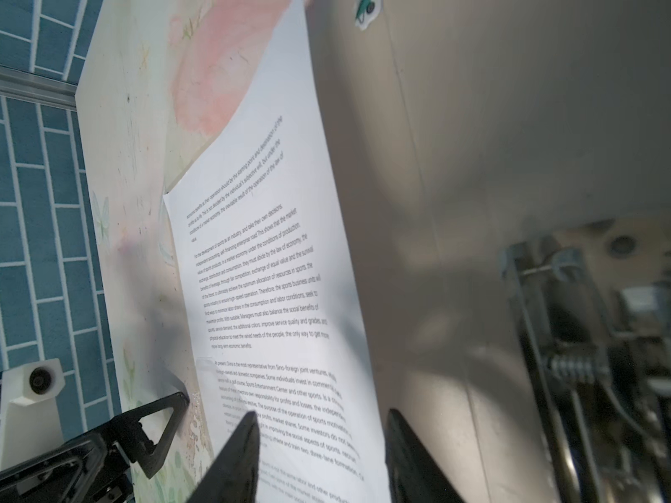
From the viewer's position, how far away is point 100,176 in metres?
0.41

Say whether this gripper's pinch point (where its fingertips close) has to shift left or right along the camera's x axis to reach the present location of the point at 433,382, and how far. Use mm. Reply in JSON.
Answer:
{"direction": "right", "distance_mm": 44}

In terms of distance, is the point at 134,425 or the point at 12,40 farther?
the point at 12,40

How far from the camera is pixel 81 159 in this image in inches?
20.26

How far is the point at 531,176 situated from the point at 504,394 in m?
0.06

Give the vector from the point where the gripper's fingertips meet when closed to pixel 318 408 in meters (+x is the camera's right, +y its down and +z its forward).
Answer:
(-0.002, 0.021, 0.050)

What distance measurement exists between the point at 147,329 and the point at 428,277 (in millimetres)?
352

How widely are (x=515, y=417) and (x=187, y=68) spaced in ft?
0.90

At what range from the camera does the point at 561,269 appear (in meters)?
0.08

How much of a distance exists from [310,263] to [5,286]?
59.4 cm

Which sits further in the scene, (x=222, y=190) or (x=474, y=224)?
(x=222, y=190)

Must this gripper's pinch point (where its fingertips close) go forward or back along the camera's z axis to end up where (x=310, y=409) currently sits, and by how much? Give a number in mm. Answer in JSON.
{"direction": "forward", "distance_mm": 53}

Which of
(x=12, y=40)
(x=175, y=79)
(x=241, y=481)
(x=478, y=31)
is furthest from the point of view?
(x=12, y=40)

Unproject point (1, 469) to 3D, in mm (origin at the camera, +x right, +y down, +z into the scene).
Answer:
(-224, 135, 167)

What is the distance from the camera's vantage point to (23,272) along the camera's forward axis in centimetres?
43.6

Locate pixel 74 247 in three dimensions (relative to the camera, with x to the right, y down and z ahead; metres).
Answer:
(-0.485, -0.006, 0.492)

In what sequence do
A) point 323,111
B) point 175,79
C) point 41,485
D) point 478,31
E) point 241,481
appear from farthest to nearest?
point 175,79
point 41,485
point 323,111
point 478,31
point 241,481

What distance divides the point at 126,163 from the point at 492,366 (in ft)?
1.32

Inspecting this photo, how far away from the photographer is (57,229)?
477 millimetres

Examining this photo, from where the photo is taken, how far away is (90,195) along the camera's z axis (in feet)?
1.54

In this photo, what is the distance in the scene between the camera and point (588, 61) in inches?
3.11

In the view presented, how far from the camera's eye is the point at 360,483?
0.13m

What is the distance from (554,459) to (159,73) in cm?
34.2

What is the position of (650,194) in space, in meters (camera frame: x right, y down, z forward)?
(0.075, -0.013, 0.073)

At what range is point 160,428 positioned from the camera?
0.839 ft

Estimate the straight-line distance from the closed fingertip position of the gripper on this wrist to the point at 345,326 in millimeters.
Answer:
45

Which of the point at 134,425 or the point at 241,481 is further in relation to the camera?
the point at 134,425
